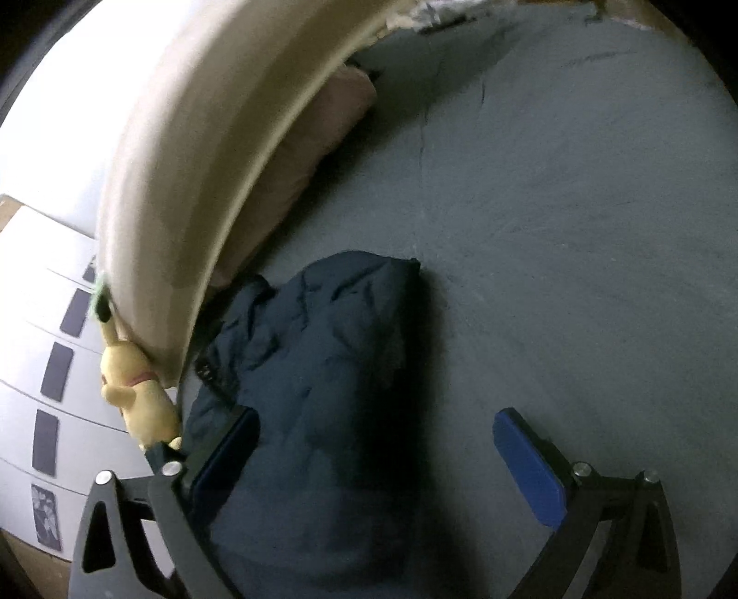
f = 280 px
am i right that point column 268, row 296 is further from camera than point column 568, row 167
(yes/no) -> yes
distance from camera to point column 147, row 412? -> 18.9 in
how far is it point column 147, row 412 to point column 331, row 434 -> 24.6 in
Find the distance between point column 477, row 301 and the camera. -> 6.1 in
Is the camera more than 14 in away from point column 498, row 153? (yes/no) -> no
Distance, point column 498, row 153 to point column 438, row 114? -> 5.1 in
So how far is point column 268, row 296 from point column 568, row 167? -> 12.8 in
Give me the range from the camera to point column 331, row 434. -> 5.6 in
